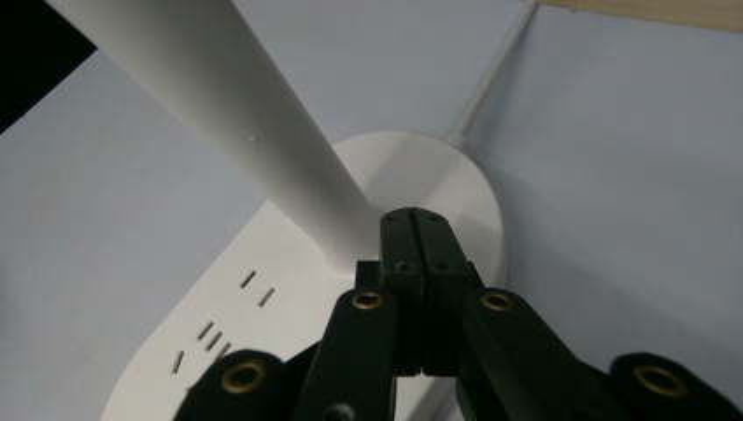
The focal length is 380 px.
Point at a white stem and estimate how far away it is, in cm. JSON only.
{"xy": [184, 46], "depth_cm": 6.2}
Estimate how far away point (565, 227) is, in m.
0.15
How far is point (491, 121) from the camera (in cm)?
18.3
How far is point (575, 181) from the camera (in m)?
0.15
